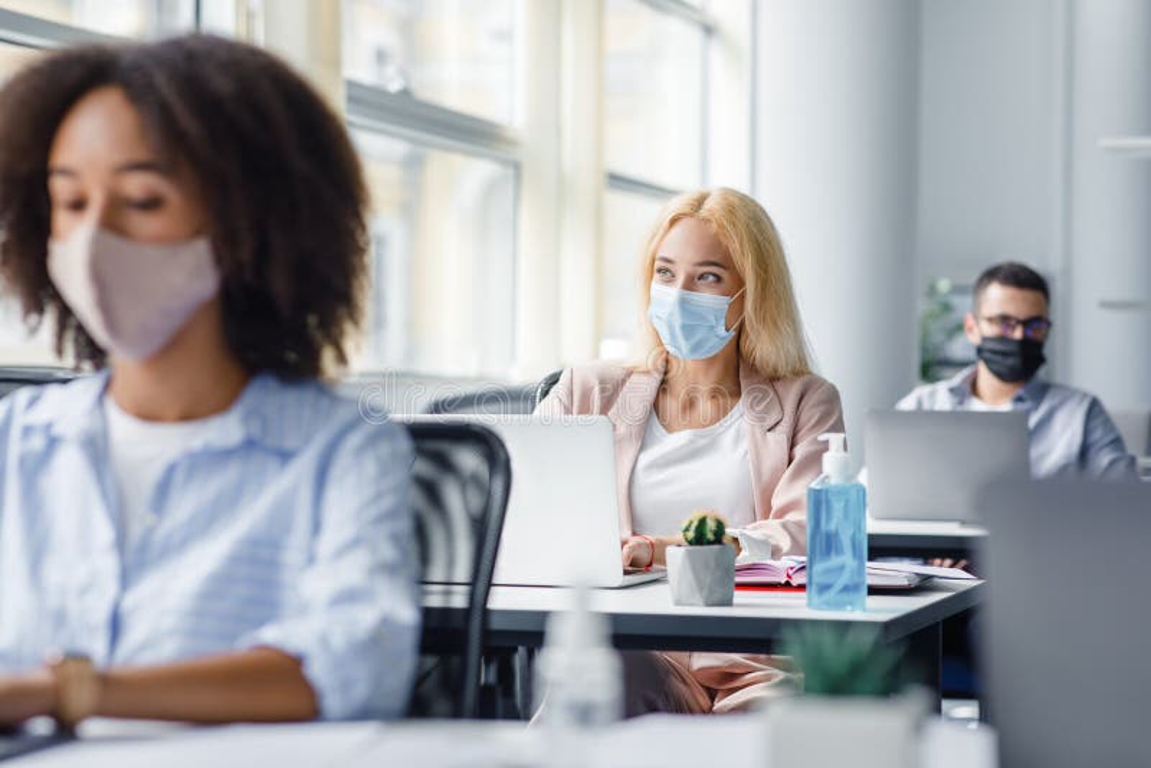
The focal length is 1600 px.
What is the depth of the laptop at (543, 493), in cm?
220.1
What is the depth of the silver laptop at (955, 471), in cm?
364.5
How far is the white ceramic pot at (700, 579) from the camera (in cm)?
207.8
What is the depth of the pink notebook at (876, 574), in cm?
231.4
